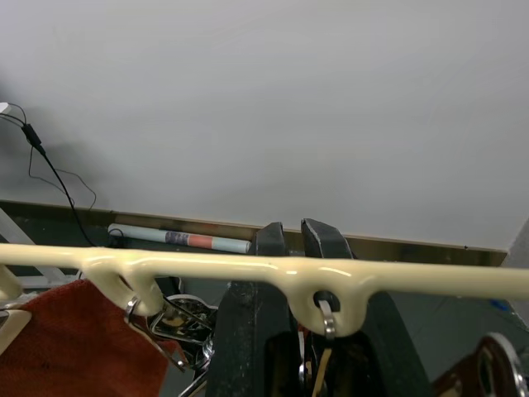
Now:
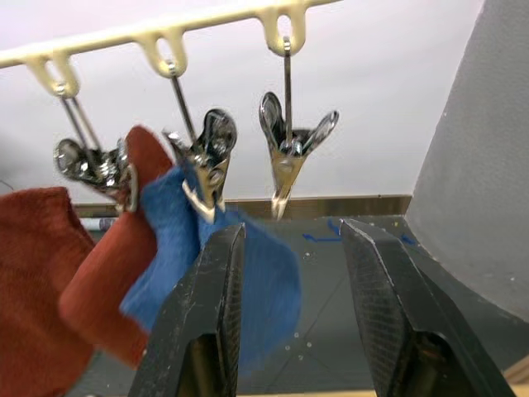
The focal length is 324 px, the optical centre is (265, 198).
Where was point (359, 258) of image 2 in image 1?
on the gripper
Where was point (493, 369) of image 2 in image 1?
on the gripper
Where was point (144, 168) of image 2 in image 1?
moved
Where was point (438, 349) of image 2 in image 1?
on the gripper
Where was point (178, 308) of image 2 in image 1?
on the gripper
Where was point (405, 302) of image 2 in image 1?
on the gripper
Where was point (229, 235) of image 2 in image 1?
on the gripper
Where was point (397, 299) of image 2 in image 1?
on the gripper
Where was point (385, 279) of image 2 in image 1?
on the gripper
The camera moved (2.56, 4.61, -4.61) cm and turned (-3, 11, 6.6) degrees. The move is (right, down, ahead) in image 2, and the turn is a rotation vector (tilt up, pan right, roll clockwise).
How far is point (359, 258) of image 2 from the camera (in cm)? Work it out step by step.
In image 1: it moves with the camera, so can't triangulate
Depth by eye: about 8.7 cm
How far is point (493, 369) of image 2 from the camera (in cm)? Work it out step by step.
In image 1: it moves with the camera, so can't triangulate
Depth by eye: about 5.5 cm
